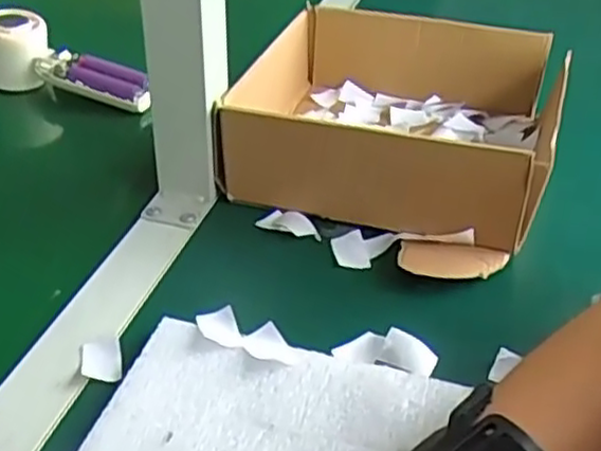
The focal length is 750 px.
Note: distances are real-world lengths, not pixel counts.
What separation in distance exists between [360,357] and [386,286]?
65 millimetres

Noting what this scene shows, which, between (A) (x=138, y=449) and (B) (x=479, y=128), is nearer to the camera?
(A) (x=138, y=449)

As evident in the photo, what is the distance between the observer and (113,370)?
389 mm

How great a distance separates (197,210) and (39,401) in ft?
0.588

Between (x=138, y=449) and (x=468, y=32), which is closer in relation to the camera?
(x=138, y=449)

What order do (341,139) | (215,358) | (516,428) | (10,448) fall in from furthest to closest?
1. (341,139)
2. (215,358)
3. (10,448)
4. (516,428)

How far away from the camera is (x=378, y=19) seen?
625mm

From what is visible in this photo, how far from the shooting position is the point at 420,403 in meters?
0.364

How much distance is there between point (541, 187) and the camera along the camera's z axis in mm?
448

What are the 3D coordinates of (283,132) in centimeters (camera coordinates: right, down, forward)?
(-1.1, -5.8, 47.3)

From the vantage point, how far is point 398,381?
0.374 metres

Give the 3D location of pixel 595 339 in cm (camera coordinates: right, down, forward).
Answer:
(12.6, 4.9, 32.6)

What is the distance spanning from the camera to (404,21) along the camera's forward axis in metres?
0.618

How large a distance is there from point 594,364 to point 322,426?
0.123 metres

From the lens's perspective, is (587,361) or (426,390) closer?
(587,361)

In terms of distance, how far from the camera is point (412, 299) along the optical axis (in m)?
0.446

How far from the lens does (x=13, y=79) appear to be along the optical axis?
2.165ft

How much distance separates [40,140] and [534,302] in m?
0.465

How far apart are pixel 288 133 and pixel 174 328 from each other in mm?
147

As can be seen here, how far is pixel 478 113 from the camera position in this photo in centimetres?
60.6

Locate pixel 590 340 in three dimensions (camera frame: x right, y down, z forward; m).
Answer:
(0.124, 0.049, 0.326)

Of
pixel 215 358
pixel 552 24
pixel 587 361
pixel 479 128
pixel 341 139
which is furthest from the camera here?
pixel 552 24

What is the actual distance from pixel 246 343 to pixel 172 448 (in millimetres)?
73
